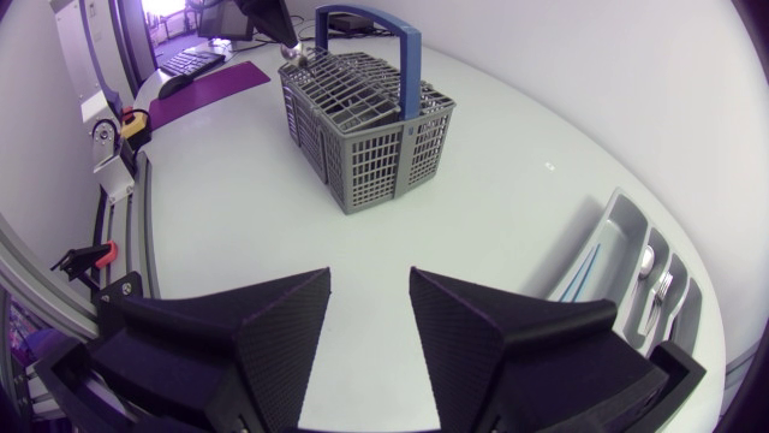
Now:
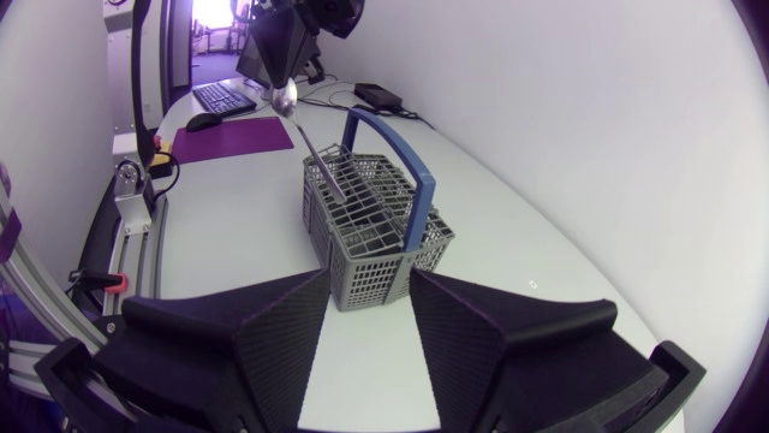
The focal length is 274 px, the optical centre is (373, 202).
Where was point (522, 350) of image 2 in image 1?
on the gripper
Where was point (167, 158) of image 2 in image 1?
[143, 124]
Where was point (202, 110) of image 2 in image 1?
[171, 77]
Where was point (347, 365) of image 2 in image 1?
[367, 271]
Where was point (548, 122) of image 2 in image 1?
[527, 10]
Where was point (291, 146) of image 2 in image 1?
[267, 79]
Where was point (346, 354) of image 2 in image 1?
[363, 259]
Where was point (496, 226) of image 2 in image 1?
[496, 114]
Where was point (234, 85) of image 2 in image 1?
[200, 49]
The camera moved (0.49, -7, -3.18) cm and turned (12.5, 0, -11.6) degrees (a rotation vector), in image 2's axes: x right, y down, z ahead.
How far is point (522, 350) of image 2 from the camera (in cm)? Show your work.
Match in image 1: it moves with the camera, so can't triangulate
Depth by eye ≈ 4.7 cm
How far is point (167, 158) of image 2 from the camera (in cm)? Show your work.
Match in image 1: (143, 124)
Lens distortion: too large to triangulate
Depth by eye ≈ 48.4 cm
